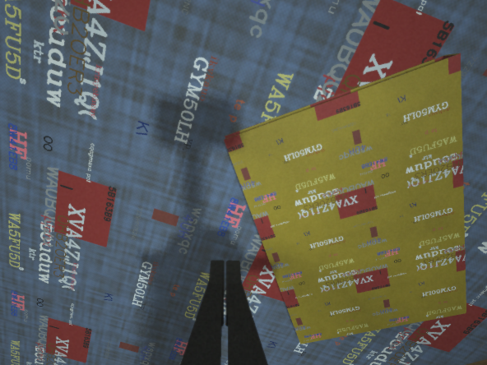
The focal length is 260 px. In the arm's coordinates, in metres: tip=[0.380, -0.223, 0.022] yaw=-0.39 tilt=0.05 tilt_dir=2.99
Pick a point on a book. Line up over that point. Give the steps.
Book: pixel (363, 202)
Where the gripper would land: (229, 221)
Gap right in the image ≈ 0.087 m
Gap up in the image ≈ 0.024 m
Image right, in the arm's axes = (cos(yaw), sin(yaw)) = (cos(-0.39), sin(-0.39)) = (0.925, -0.380)
Image up, in the arm's axes = (-sin(yaw), cos(yaw)) = (0.380, 0.925)
Move = gap right · image right + gap up · image up = 0.087 · (0.925, -0.380) + 0.024 · (0.380, 0.925) = (0.090, -0.011) m
New position = tip + move = (0.380, -0.223) + (0.090, -0.011) = (0.470, -0.234) m
Length of the move = √(0.090² + (-0.011)²) = 0.091 m
Lined up before moving (within 0.02 m)? 0.091 ≥ 0.02, so no
